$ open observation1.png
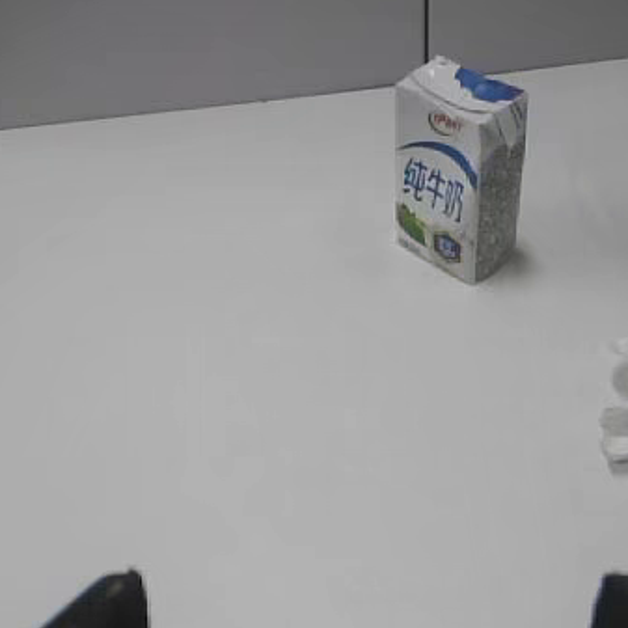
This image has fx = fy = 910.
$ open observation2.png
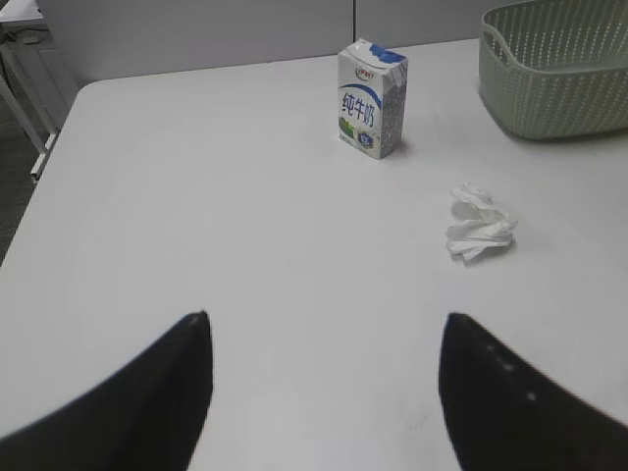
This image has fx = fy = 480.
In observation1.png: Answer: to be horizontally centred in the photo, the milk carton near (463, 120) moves left.
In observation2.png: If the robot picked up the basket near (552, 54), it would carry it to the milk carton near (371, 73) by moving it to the left in the frame.
